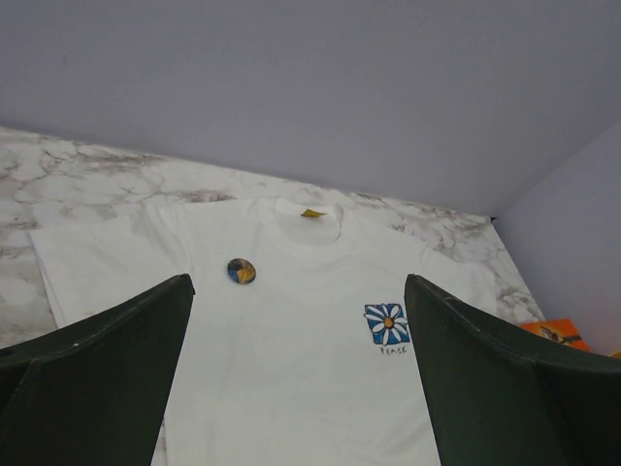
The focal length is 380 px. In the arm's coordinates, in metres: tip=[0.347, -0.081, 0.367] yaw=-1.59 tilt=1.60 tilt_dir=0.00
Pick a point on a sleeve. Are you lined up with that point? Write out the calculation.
Sleeve: at (95, 266)
Where the gripper would land, going straight down: (166, 463)
Error right in the image ~ -0.139 m
Error up in the image ~ 0.204 m
Image right, in the arm's axes = (cos(yaw), sin(yaw)) = (cos(-1.59), sin(-1.59)) = (-0.019, -1.000)
Image up, in the arm's axes = (-sin(yaw), cos(yaw)) = (1.000, -0.019)
Move = error right * image right + error up * image up = -0.139 * (-0.019, -1.000) + 0.204 * (1.000, -0.019) = (0.207, 0.135) m
Target = tip + move = (0.347, -0.081) + (0.207, 0.135) = (0.554, 0.054) m
Distance to move = sqrt(0.207**2 + 0.135**2) = 0.247 m
Lined up (within 0.02 m)? 0.247 >= 0.02, so no
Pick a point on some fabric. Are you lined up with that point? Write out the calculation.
Fabric: at (296, 369)
Where the gripper would land, going straight down: (166, 463)
Error right in the image ~ 0.139 m
Error up in the image ~ 0.123 m
Image right, in the arm's axes = (cos(yaw), sin(yaw)) = (cos(-1.59), sin(-1.59)) = (-0.019, -1.000)
Image up, in the arm's axes = (-sin(yaw), cos(yaw)) = (1.000, -0.019)
Move = error right * image right + error up * image up = 0.139 * (-0.019, -1.000) + 0.123 * (1.000, -0.019) = (0.120, -0.141) m
Target = tip + move = (0.347, -0.081) + (0.120, -0.141) = (0.467, -0.222) m
Distance to move = sqrt(0.120**2 + (-0.141)**2) = 0.185 m
Lined up (within 0.02 m)? 0.185 >= 0.02, so no
